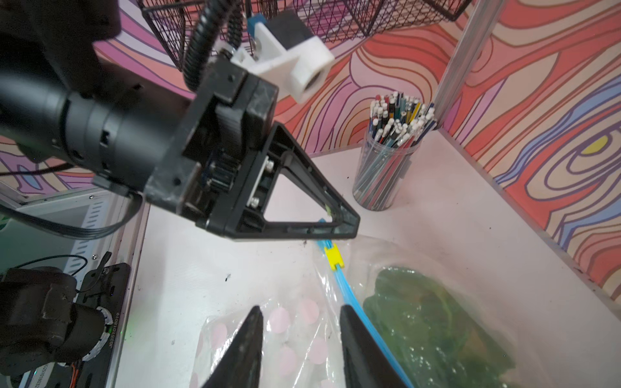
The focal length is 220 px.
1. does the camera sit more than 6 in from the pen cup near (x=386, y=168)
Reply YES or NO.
YES
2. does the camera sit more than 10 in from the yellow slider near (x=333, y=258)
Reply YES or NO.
NO
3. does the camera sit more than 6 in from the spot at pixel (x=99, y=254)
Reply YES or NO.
YES
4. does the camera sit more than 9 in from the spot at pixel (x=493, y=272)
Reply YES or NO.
YES
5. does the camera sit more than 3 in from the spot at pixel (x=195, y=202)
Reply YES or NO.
YES
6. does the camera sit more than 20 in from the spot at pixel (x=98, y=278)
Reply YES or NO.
NO
